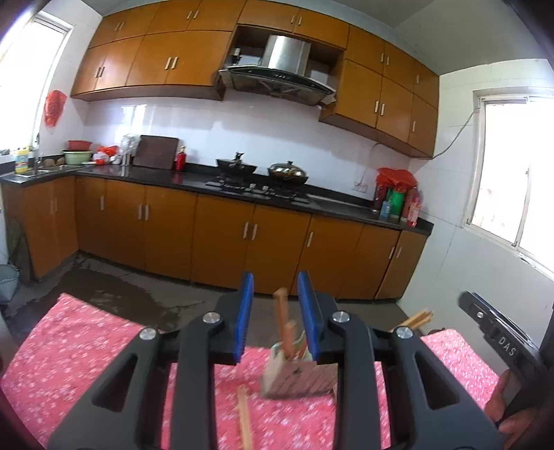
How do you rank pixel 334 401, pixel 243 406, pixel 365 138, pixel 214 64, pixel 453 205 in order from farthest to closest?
pixel 365 138, pixel 453 205, pixel 214 64, pixel 334 401, pixel 243 406

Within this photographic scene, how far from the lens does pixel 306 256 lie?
1.490 metres

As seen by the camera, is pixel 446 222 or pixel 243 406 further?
pixel 446 222

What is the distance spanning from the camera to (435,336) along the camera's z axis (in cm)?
48.6

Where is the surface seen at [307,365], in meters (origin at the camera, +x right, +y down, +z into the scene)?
(0.043, 0.189, 0.242)

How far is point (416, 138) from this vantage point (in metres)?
1.507

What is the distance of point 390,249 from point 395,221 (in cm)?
28.4

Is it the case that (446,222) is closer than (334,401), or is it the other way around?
(334,401)

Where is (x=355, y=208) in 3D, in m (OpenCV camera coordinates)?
(0.701, -0.154, 1.791)

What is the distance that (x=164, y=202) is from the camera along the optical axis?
49.51 inches

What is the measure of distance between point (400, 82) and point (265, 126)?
133.8 cm

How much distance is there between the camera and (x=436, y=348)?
0.427 meters

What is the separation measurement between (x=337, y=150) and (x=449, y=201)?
1142 mm

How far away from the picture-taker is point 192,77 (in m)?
1.196

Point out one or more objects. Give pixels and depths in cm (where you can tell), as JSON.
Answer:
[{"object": "small slatted wooden holder", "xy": [300, 375], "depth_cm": 25.4}, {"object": "pink flowered cloth", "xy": [86, 350]}]

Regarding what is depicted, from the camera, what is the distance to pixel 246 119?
1.681 meters

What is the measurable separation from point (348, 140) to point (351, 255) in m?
1.089

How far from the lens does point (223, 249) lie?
4.611 feet
